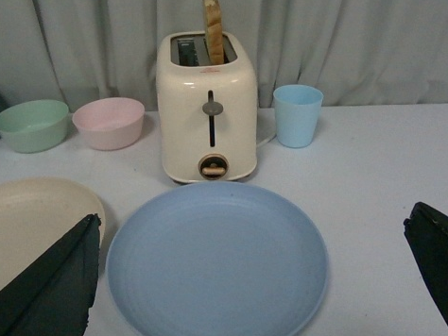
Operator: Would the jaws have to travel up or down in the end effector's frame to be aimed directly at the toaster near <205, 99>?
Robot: Down
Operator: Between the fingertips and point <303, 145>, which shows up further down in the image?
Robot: The fingertips
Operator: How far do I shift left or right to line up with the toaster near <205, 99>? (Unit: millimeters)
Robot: Left: 11 mm
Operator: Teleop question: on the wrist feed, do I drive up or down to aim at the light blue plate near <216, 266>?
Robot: Down
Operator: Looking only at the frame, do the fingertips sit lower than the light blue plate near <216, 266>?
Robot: No
